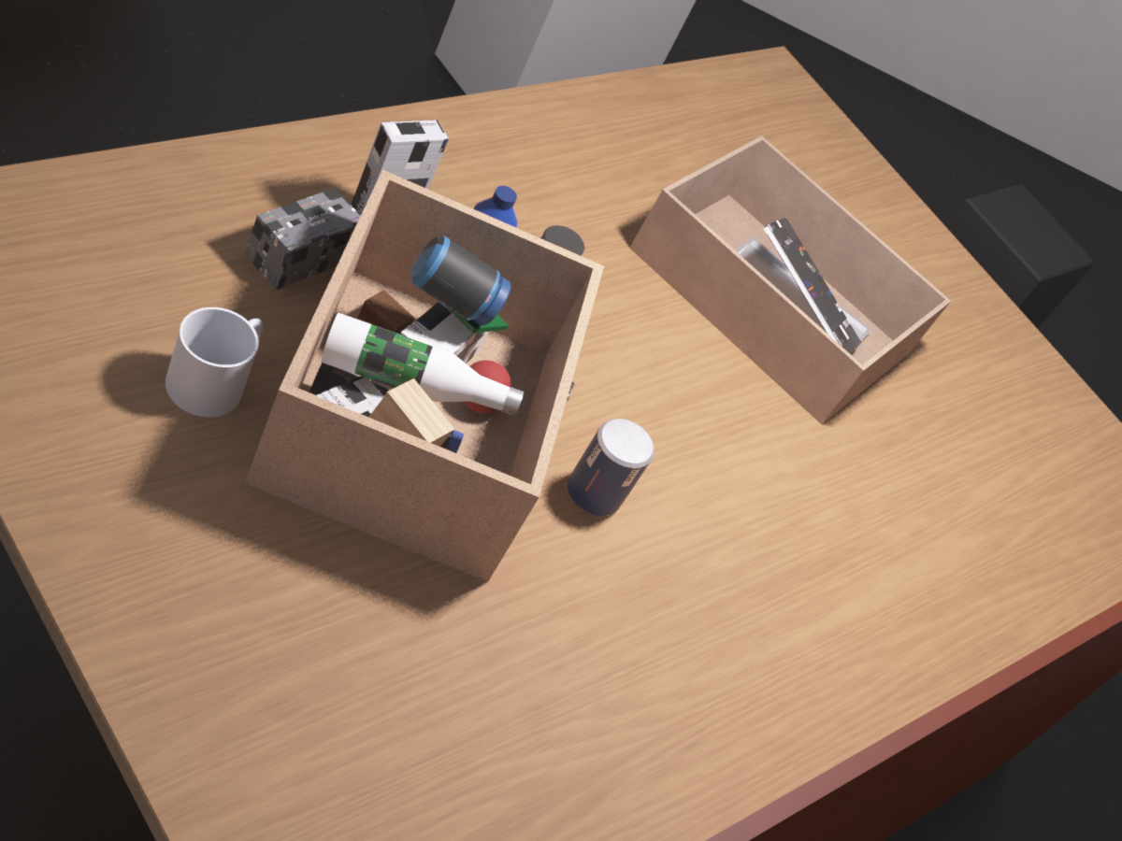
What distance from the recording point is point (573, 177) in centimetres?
232.9

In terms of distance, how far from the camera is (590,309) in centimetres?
190.0

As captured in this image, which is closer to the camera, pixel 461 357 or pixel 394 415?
pixel 394 415

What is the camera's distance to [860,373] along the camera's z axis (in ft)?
6.905

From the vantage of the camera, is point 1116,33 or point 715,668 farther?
point 1116,33

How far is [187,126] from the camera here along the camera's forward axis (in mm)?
3060

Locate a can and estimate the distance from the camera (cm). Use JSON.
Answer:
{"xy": [611, 467], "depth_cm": 185.5}

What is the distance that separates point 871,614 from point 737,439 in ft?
0.969

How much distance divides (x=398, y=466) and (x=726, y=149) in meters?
1.055

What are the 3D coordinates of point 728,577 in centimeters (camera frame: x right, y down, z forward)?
(20.9, 19.6, 194.2)

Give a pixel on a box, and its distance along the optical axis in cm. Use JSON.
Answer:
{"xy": [301, 237], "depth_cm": 193.6}

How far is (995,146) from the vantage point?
13.579ft

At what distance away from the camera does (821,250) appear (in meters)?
2.372

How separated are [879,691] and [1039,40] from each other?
2600 millimetres

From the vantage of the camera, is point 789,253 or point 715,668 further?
point 789,253

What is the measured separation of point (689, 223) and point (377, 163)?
462 mm

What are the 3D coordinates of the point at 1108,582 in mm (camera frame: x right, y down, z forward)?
(772, 229, 2197)

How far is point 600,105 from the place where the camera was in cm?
246.8

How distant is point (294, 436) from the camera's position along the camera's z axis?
169.2cm
